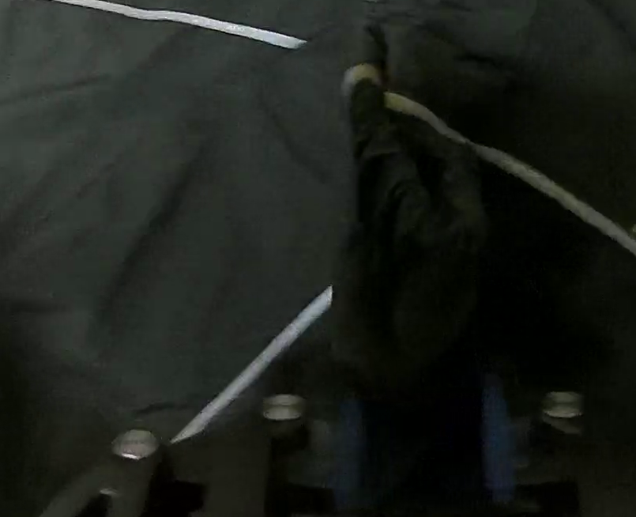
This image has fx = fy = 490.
[request] What distance separates pixel (201,119) from pixel (574,266)? (in mm) Reply in plain English.
[reply] Pixel (201,119) and pixel (574,266) are 139mm apart.
[request] What distance separates pixel (51,398) from pixel (51,348)? (in mm) Reply in plain English.
[reply] Pixel (51,398) and pixel (51,348) are 21mm apart.
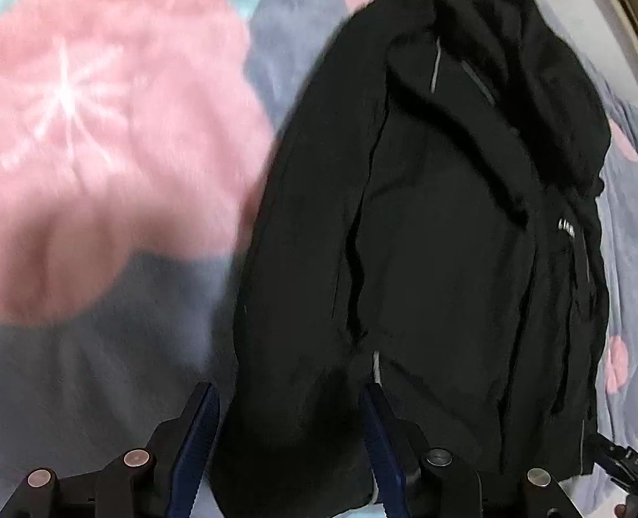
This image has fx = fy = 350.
[request] What distance separates pixel (452,106) from pixel (292,274)? (in mm) Reply in plain English.
[reply] Pixel (452,106) and pixel (292,274) are 165mm apart.
[request] What distance separates pixel (5,274) from pixel (265,56)? (in mm) Reply in plain English.
[reply] Pixel (5,274) and pixel (265,56) are 166mm apart.
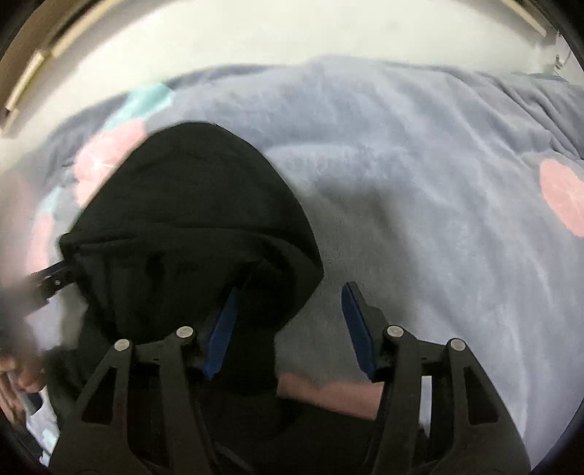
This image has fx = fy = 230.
[request] What distance separates pixel (170,355) from pixel (433,363)? (in mm) Reply in plain English.
[reply] Pixel (170,355) and pixel (433,363) are 97mm apart.
[request] What distance separates pixel (439,371) from pixel (198,56)? (in mm) Reply in plain English.
[reply] Pixel (439,371) and pixel (198,56) are 473mm apart.
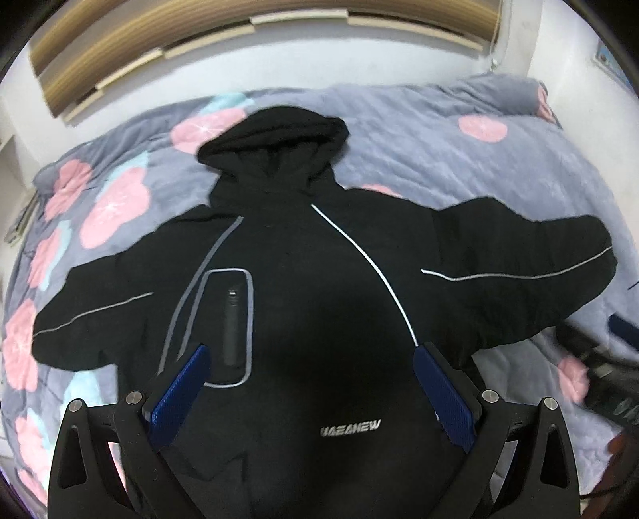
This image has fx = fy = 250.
[request] What distance separates pixel (358,317) from pixel (144,141)? (in mm) Reply in plain English.
[reply] Pixel (358,317) and pixel (144,141) are 745mm apart.
[request] What distance separates pixel (296,70) from pixel (162,397)? (in mm) Reply in plain English.
[reply] Pixel (296,70) and pixel (162,397) are 749mm apart.
